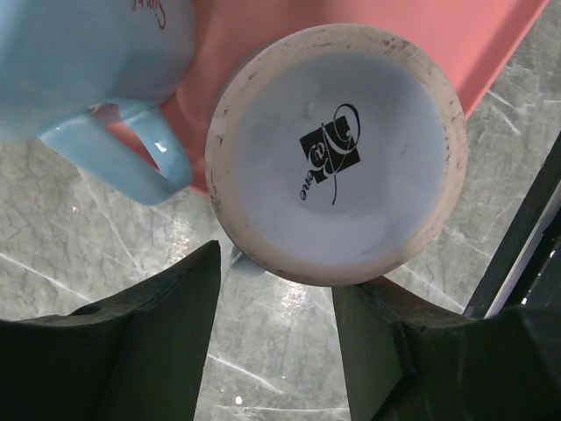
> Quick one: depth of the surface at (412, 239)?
around 8.9 cm
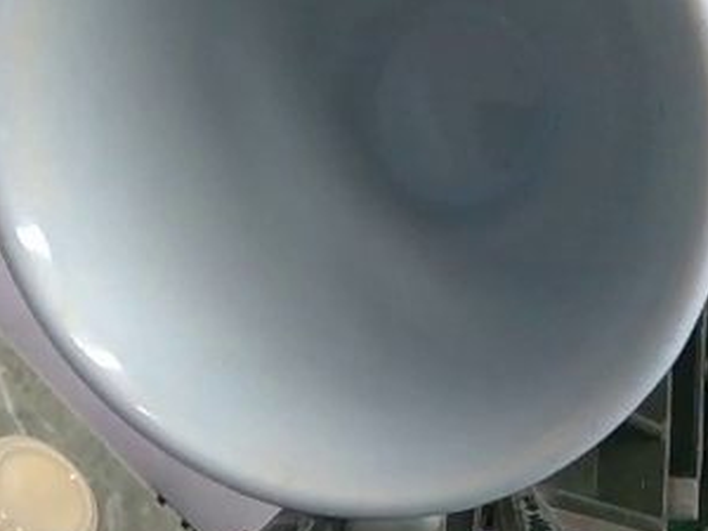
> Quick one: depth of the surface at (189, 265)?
around 12.4 cm
